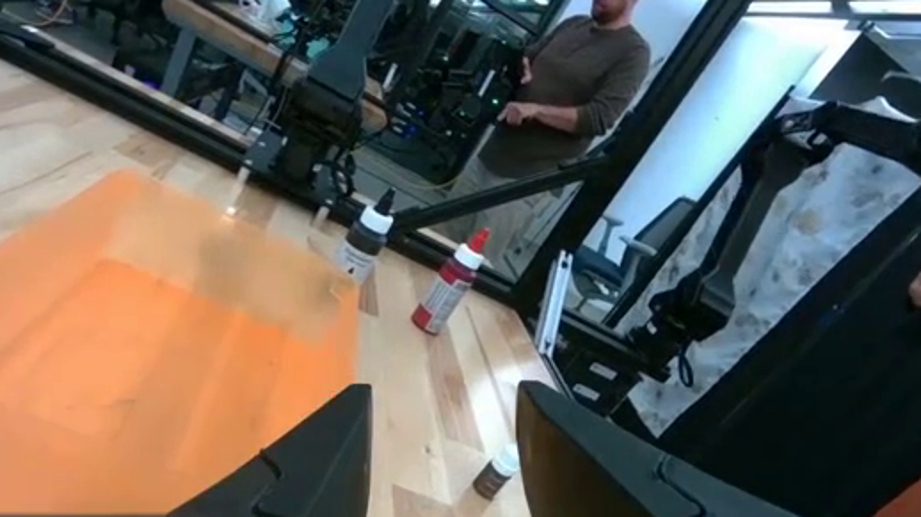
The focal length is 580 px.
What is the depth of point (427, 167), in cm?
348.5
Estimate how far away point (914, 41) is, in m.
3.14
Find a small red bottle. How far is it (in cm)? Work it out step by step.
Location: (434, 311)
Opposite edges: (422, 330), (485, 230)
Size in the image = √((485 − 422)² + (330 − 230)²) = 118 px
True size ≈ 12.4 cm
Depth = focal length × true size ÷ size in the image = 580 × 12.4 ÷ 118 = 60.9 cm
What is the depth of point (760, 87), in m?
3.30
